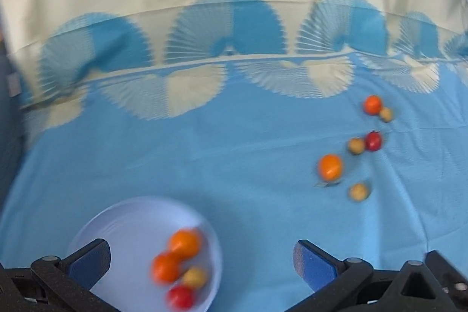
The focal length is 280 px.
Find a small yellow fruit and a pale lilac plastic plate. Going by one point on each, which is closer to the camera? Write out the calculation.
Small yellow fruit: pixel (195, 278), depth ~ 30.3 cm
Pale lilac plastic plate: pixel (136, 227), depth ~ 36.7 cm
Compare the depths: 30.3 < 36.7
Closer to the camera: small yellow fruit
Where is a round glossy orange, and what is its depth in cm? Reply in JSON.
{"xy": [330, 166], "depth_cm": 37.7}
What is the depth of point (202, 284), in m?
0.30
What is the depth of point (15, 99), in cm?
49.7
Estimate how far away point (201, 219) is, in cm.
34.4
